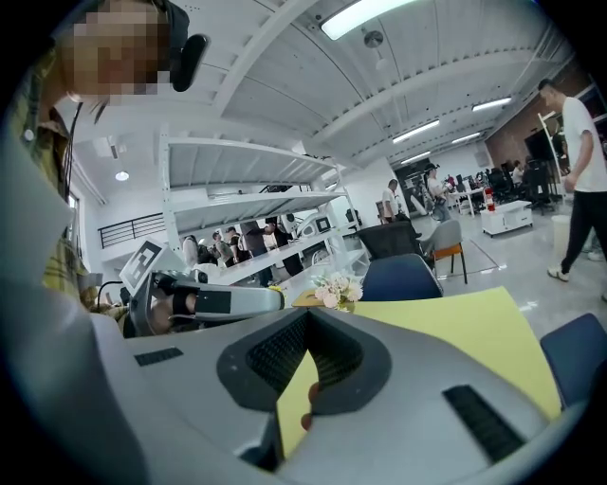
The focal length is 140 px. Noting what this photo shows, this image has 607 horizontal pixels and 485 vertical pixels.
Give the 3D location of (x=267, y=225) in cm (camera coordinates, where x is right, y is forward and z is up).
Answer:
(-70.4, 254.3, 24.6)

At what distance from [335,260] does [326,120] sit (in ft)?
8.332

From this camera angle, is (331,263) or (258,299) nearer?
(258,299)

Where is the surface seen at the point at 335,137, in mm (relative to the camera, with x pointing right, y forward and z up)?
(664, 2922, 2381)

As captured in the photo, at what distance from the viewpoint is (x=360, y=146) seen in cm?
362.4

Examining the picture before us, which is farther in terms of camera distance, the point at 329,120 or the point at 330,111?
the point at 329,120

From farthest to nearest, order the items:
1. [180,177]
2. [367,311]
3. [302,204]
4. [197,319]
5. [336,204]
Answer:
[336,204] > [302,204] > [180,177] > [367,311] > [197,319]

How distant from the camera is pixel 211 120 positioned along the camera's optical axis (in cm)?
119.6

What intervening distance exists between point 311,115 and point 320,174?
44.88 inches

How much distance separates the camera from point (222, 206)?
0.773 meters

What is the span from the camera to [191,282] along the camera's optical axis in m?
0.118

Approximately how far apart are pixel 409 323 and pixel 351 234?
6.076 meters

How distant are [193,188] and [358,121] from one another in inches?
126.79

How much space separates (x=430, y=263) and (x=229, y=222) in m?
2.009

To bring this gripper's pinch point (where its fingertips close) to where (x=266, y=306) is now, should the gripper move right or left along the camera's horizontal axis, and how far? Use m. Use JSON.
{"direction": "left", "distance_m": 0.030}

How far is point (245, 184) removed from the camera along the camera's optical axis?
1526mm

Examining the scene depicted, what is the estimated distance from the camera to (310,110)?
1878mm

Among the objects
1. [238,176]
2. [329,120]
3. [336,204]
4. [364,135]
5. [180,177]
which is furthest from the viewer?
[336,204]

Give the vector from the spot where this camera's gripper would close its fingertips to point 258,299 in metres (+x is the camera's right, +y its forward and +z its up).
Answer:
(-0.037, 0.016, -0.003)

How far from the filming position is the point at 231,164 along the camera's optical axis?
1.077 meters

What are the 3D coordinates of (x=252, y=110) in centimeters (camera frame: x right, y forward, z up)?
(-76.2, 155.0, 182.5)

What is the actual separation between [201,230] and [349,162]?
4.414 metres

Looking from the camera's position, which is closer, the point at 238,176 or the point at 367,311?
the point at 367,311

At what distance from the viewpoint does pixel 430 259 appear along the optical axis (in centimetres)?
116.6

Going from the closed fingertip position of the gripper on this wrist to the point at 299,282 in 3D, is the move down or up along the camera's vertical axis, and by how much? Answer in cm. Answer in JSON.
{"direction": "down", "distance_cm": 31.8}

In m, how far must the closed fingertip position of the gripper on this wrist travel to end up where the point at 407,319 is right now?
0.449

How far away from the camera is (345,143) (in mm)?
3297
